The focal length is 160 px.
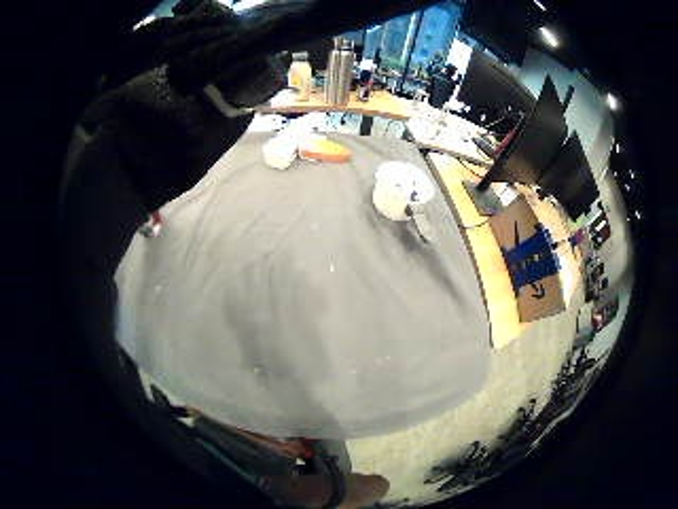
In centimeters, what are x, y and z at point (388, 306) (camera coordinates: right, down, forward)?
(8.2, 13.2, 26.7)

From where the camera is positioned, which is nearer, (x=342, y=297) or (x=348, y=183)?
(x=342, y=297)

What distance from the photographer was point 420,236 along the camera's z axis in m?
0.273

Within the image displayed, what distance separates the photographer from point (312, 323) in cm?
24.0

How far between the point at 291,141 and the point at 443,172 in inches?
21.94

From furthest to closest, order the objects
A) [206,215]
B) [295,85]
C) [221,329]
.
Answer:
1. [295,85]
2. [206,215]
3. [221,329]

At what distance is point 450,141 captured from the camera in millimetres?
718

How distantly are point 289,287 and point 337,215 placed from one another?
175mm

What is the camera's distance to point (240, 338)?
20.5cm

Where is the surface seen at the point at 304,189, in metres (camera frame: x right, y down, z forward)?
(-0.089, -0.098, 0.369)

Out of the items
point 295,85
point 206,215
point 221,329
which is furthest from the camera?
point 295,85

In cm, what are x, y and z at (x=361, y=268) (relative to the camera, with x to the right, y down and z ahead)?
(3.5, 6.7, 29.7)

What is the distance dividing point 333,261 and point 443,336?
10.13 inches

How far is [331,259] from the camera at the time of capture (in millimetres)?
298

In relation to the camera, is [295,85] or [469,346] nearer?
[469,346]

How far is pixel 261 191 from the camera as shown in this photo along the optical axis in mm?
354

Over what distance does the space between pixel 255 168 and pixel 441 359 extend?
61.0 cm

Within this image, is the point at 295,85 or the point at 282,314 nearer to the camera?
the point at 282,314

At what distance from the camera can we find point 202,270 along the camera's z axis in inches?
9.73

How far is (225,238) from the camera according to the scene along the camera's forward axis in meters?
0.286

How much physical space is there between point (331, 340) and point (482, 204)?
25.44 inches

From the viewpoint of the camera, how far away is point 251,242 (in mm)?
289

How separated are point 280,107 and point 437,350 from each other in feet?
2.843
